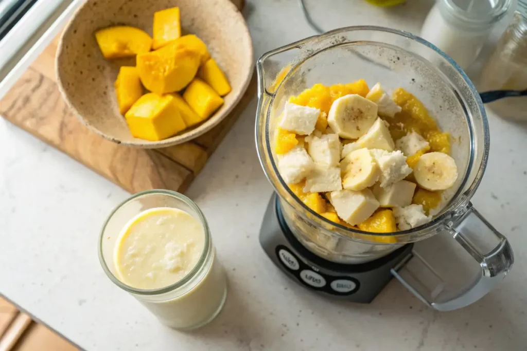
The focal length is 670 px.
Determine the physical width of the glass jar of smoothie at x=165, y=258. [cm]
7.3

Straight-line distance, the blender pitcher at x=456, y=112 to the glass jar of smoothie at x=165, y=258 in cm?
22.7

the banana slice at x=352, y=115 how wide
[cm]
3.4

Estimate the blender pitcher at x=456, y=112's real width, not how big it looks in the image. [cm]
16.0

